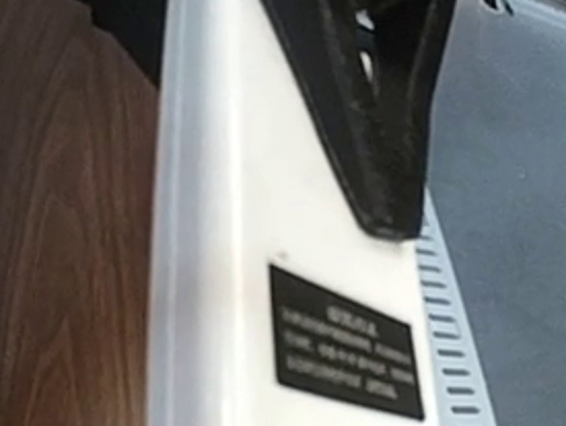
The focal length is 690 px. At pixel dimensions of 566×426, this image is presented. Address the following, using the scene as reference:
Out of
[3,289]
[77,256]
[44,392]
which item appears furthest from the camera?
[77,256]

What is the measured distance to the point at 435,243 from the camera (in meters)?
0.408

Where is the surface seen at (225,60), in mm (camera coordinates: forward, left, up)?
(103, 9, 23)

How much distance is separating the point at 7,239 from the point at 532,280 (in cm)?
31.0

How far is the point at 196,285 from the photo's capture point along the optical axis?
0.085 meters

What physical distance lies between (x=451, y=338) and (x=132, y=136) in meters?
0.208

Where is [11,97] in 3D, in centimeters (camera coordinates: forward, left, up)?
(36.2, 15.0, 6.5)

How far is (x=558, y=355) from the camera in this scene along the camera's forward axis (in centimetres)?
38.9

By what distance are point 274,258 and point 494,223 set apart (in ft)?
1.240

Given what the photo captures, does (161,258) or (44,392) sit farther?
(44,392)

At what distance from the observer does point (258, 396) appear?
80 millimetres

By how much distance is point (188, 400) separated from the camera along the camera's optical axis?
0.255 feet

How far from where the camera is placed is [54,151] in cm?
35.0

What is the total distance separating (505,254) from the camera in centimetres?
42.7

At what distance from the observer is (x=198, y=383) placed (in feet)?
0.257

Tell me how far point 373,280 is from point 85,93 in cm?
31.3

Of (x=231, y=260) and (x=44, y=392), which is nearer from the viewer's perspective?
(x=231, y=260)

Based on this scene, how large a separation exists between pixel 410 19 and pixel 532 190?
0.376 m

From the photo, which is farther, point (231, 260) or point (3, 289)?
point (3, 289)

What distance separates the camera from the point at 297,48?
0.111 meters

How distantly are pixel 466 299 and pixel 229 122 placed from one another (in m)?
0.319

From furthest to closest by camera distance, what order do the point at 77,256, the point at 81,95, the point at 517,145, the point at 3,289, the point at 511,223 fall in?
the point at 517,145 → the point at 511,223 → the point at 81,95 → the point at 77,256 → the point at 3,289

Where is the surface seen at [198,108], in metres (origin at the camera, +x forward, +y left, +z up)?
(0.100, 0.012, 0.015)
